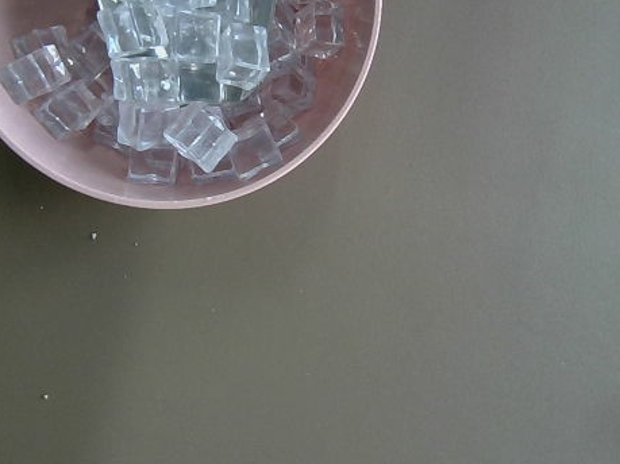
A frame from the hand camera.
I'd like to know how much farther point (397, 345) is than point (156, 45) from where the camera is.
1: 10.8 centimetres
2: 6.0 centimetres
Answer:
1
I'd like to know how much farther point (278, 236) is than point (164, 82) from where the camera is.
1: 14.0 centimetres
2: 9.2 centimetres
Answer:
2
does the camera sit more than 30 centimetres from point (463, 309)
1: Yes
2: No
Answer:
1
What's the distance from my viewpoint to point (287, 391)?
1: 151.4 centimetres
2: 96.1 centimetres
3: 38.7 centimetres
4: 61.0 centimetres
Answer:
3
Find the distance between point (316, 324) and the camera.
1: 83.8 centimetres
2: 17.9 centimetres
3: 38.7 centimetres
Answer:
3
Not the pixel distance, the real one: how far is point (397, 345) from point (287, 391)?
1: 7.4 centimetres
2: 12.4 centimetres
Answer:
1
